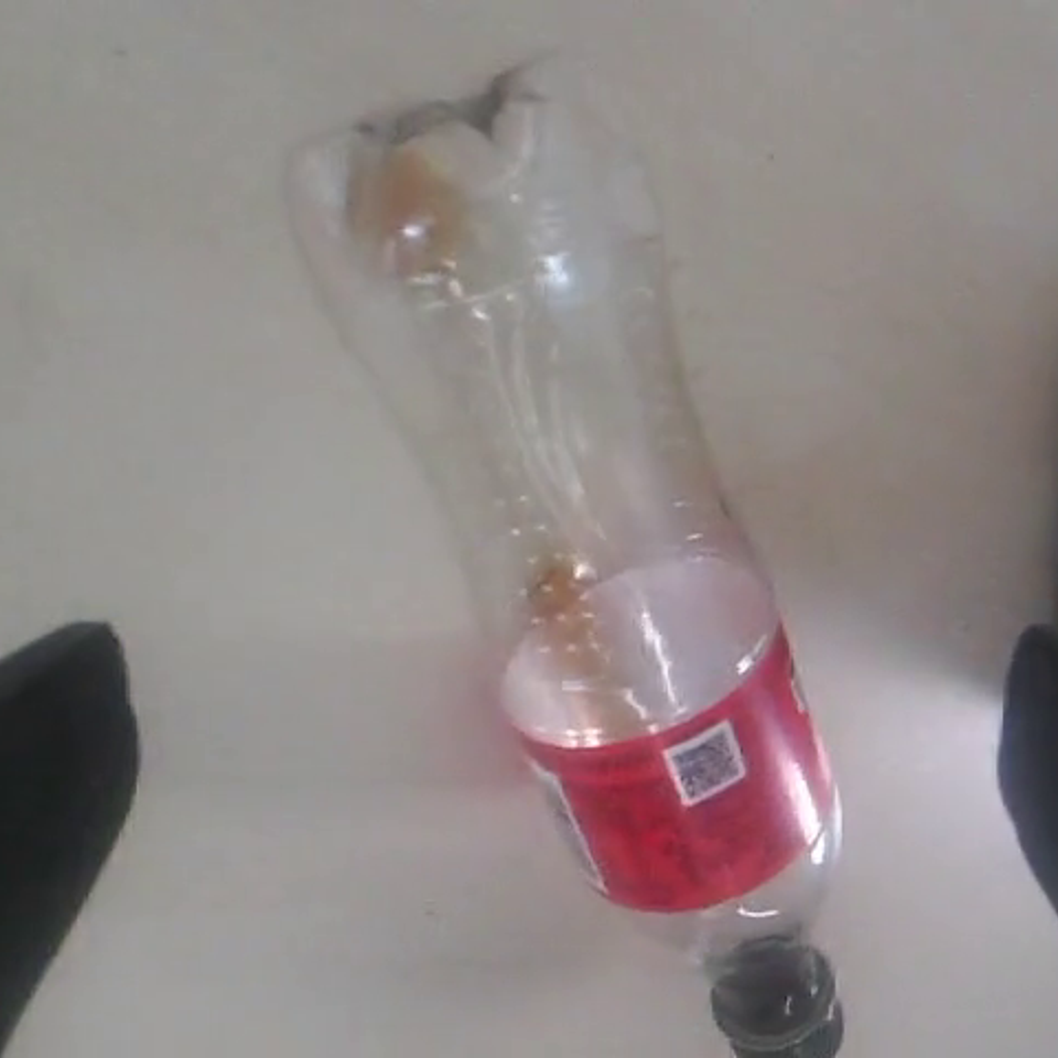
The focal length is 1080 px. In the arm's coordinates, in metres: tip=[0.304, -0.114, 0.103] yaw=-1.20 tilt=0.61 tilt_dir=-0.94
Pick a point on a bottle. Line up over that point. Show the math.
Bottle: pixel (477, 232)
Where the gripper would land: (248, 521)
Error right in the picture ≈ 0.056 m
Error up in the picture ≈ 0.060 m
Picture right, in the arm's axes = (cos(yaw), sin(yaw)) = (cos(-1.20), sin(-1.20)) = (0.362, -0.932)
Picture up, in the arm's axes = (-sin(yaw), cos(yaw)) = (0.932, 0.362)
Move = error right × picture right + error up × picture up = 0.056 × (0.362, -0.932) + 0.060 × (0.932, 0.362) = (0.076, -0.030) m
Goal = tip + move = (0.304, -0.114) + (0.076, -0.030) = (0.380, -0.144) m
Length of the move = √(0.076² + (-0.030)²) = 0.082 m
Already lined up (within 0.02 m)? 0.082 ≥ 0.02, so no
